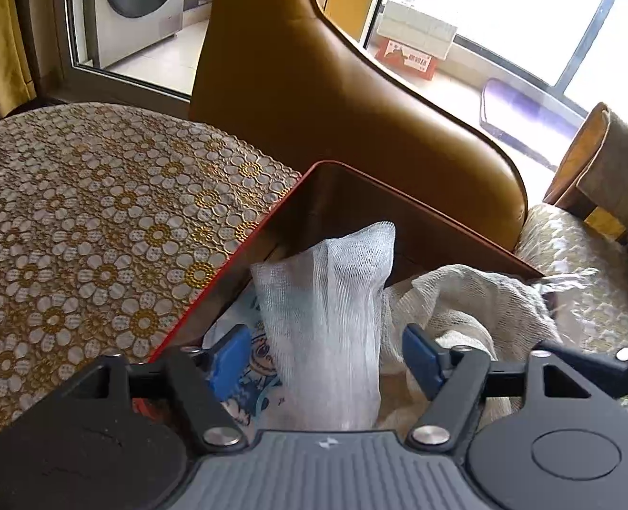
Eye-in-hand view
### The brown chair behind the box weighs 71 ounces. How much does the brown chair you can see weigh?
71 ounces

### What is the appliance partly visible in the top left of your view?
A front-loading washing machine

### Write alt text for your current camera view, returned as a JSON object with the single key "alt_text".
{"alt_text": "A robot gripper reaches toward a red-rimmed box holding white and cream mesh fabric, beside a table with a floral cover and a brown chair."}

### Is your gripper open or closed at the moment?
It's open

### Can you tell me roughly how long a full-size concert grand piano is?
A full-size concert grand piano is about 2.7 metres (9 feet) long.

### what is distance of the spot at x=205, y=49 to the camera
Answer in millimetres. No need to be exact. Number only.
500

